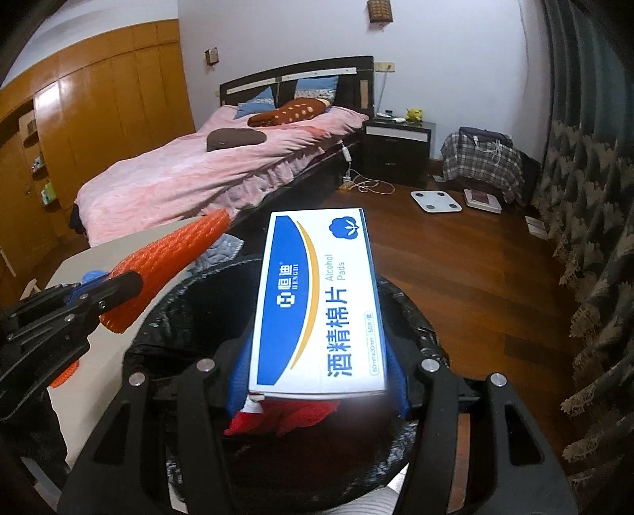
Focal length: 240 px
depth to pixel (x=247, y=292): 35.1 cm
closest to lens, pixel (x=490, y=109) or pixel (x=470, y=337): pixel (x=470, y=337)
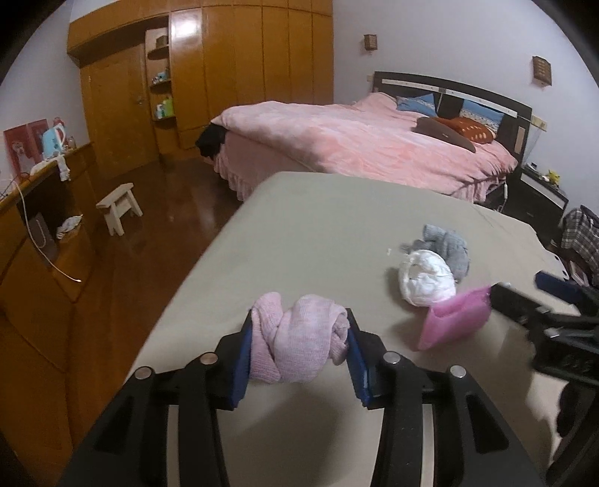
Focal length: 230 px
depth to pixel (x=142, y=273): 95.3 cm
closest to lens, pixel (x=124, y=218) or pixel (x=115, y=326): pixel (x=115, y=326)
